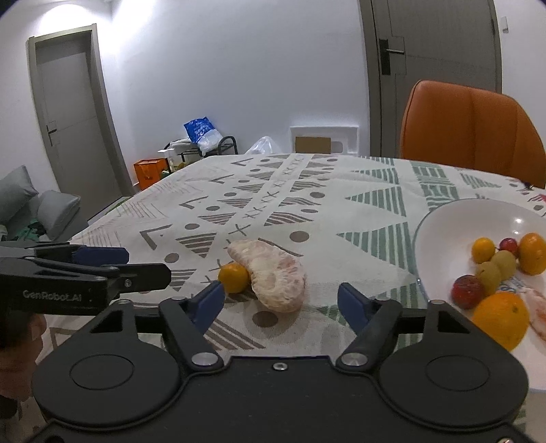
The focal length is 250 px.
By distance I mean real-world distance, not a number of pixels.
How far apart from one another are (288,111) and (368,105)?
53.6cm

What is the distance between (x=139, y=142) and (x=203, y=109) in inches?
38.31

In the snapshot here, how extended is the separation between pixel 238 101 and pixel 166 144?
2.953 ft

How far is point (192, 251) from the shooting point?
0.825 feet

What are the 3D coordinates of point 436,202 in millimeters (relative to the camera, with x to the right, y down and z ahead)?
(187, -27, 265)

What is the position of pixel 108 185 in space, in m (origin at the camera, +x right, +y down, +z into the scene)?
(-1.833, -0.420, 2.240)

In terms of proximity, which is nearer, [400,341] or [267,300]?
[400,341]

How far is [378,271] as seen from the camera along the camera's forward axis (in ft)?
0.645

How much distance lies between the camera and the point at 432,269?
0.509ft

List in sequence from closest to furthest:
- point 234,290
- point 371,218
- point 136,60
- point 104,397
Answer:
point 104,397 < point 234,290 < point 371,218 < point 136,60

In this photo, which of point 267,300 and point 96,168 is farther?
point 96,168

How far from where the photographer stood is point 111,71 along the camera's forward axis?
5.885ft

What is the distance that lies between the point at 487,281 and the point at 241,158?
1.548 feet

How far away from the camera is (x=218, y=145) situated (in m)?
1.730

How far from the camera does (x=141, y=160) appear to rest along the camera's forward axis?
2.306 m

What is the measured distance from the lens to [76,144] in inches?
71.02

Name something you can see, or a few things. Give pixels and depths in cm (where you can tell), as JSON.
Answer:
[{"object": "small orange fruit", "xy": [233, 273], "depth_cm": 19.1}, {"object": "large orange", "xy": [502, 317]}, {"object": "white bowl", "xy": [444, 228], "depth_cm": 18.6}, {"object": "peeled pomelo segment", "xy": [273, 276], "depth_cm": 18.1}]

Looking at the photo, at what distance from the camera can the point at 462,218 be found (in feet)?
0.632
